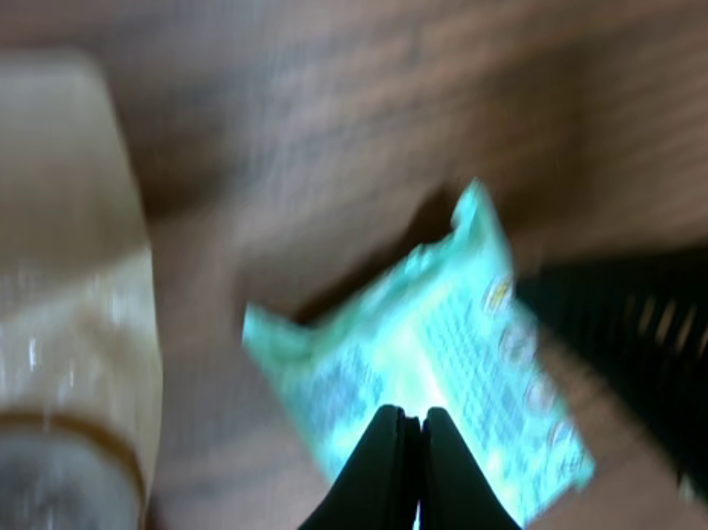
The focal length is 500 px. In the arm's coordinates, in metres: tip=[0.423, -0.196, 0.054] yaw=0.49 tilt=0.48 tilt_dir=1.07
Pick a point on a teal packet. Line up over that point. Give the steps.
Teal packet: pixel (427, 344)
Going straight down, the gripper lands at: (341, 348)
Offset right in the picture ≈ 0.027 m
Offset up in the picture ≈ -0.003 m
Picture right, in the arm's axes = (cos(yaw), sin(yaw)) = (cos(0.49), sin(0.49)) = (0.882, 0.471)
Picture up, in the arm's axes = (-sin(yaw), cos(yaw)) = (-0.471, 0.882)
Move = offset right × picture right + offset up × picture up = 0.027 × (0.882, 0.471) + (-0.003) × (-0.471, 0.882) = (0.025, 0.010) m
Target = tip + move = (0.423, -0.196) + (0.025, 0.010) = (0.448, -0.186) m
Length of the move = √(0.025² + 0.010²) = 0.027 m
Lined up to begin with (within 0.02 m)? 0.027 ≥ 0.02, so no
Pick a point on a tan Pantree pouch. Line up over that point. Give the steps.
Tan Pantree pouch: pixel (40, 360)
Going straight down, the gripper lands at: (341, 348)
Offset right in the picture ≈ -0.068 m
Offset up in the picture ≈ 0.007 m, ignoring height (the point only appears below the landing spot because of the viewpoint)
Picture right, in the arm's axes = (cos(yaw), sin(yaw)) = (cos(0.49), sin(0.49)) = (0.882, 0.471)
Picture up, in the arm's axes = (-sin(yaw), cos(yaw)) = (-0.471, 0.882)
Move = offset right × picture right + offset up × picture up = -0.068 × (0.882, 0.471) + 0.007 × (-0.471, 0.882) = (-0.063, -0.026) m
Target = tip + move = (0.423, -0.196) + (-0.063, -0.026) = (0.360, -0.222) m
Length of the move = √((-0.063)² + (-0.026)²) = 0.068 m
Lined up to begin with (within 0.02 m)? 0.068 ≥ 0.02, so no
